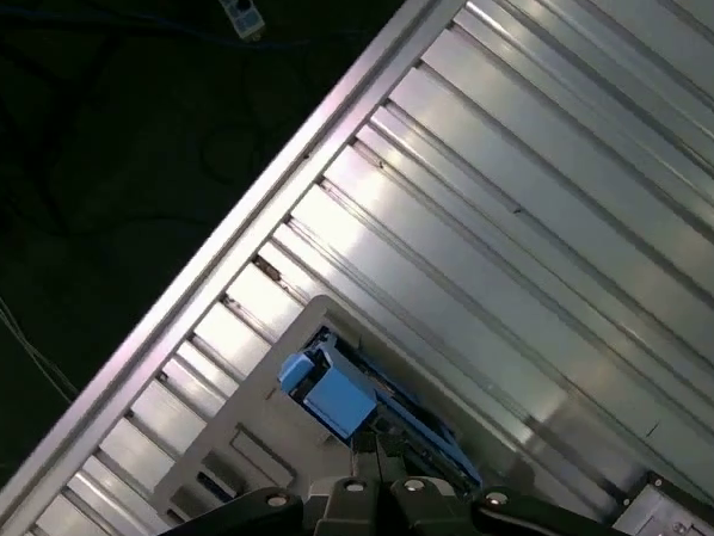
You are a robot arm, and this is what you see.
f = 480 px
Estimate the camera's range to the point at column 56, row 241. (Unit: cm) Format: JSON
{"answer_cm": 121.6}

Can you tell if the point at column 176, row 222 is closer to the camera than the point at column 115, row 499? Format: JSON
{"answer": false}

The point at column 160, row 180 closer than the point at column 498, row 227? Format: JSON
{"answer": false}

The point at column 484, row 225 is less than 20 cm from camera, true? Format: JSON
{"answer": false}

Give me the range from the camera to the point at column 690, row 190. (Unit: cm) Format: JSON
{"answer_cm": 36.9}

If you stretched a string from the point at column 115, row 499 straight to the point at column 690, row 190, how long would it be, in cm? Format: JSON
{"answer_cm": 51.3}

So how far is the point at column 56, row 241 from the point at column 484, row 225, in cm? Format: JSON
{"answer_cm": 122.5}

